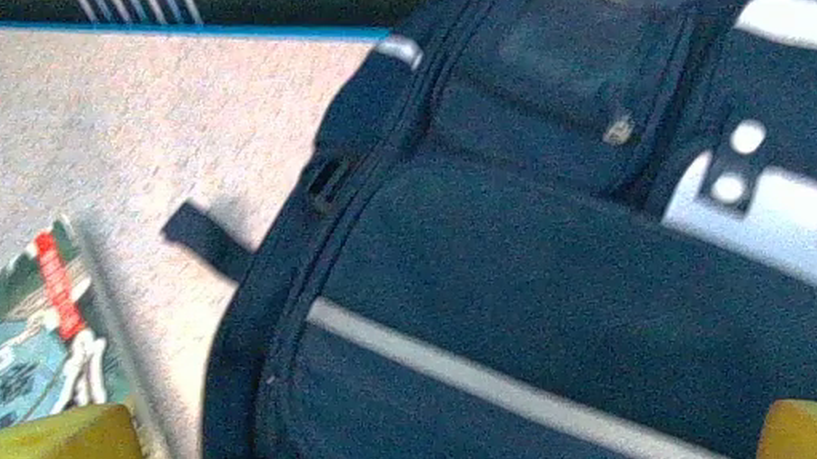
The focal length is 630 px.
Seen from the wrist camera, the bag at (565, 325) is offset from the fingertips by 5.0 cm right.
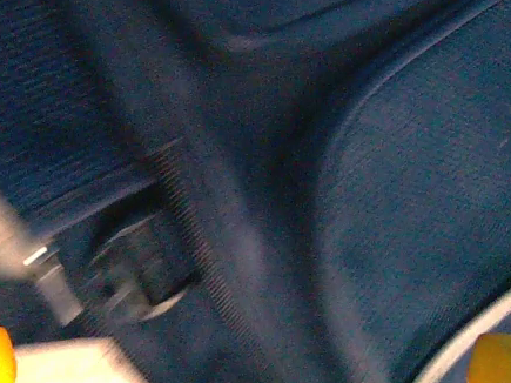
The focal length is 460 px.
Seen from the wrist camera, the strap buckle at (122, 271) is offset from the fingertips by 3.5 cm left.
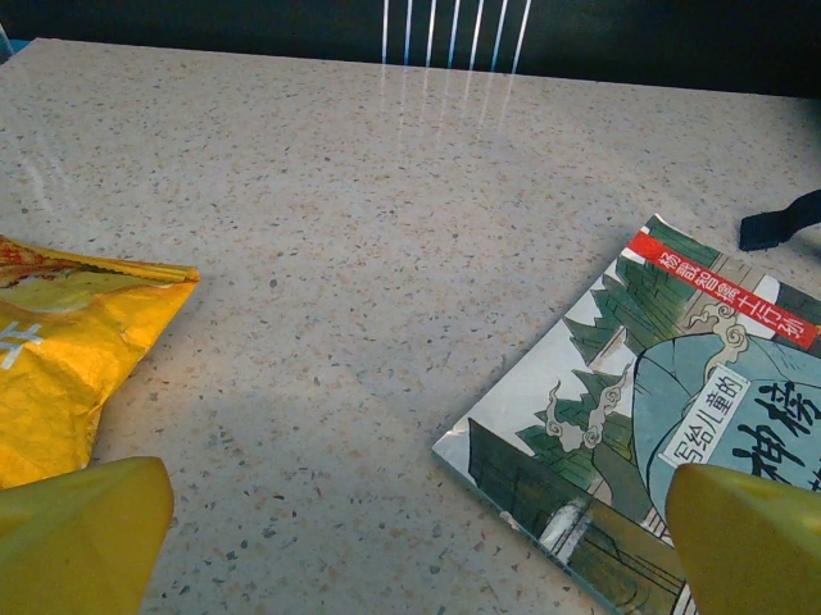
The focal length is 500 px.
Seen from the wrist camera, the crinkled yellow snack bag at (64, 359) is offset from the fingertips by 11.0 cm left.
